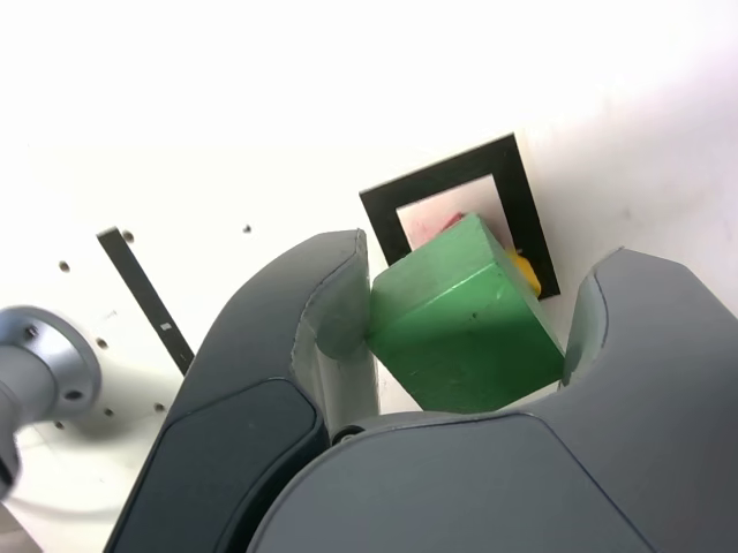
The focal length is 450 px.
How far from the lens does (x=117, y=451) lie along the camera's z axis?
402 mm

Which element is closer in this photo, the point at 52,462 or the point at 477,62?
the point at 477,62

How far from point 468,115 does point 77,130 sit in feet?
0.826

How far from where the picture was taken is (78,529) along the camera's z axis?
1.493 feet

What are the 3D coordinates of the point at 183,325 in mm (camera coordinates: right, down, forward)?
(-137, 37, 339)

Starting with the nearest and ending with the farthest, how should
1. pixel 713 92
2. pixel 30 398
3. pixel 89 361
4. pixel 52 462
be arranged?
pixel 713 92 → pixel 30 398 → pixel 89 361 → pixel 52 462

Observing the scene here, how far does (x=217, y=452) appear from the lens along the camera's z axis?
65 mm

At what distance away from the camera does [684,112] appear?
23.9 cm

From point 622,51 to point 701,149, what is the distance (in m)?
0.070

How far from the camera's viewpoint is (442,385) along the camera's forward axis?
0.375 feet

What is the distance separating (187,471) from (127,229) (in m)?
0.297

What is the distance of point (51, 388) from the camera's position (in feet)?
1.149

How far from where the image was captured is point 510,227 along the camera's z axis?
0.905 feet

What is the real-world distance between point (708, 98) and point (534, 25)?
0.100 m

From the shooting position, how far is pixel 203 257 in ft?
1.034

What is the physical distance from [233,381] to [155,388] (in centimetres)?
33.6

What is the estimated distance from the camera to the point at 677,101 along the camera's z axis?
23.8 cm

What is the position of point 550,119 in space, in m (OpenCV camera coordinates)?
(0.104, -0.088, 0.250)

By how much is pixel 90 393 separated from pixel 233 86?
275mm

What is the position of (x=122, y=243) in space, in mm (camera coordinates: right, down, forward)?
(-174, -24, 321)

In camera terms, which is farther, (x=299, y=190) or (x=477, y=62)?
(x=299, y=190)

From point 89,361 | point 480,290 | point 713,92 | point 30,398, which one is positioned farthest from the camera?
point 89,361
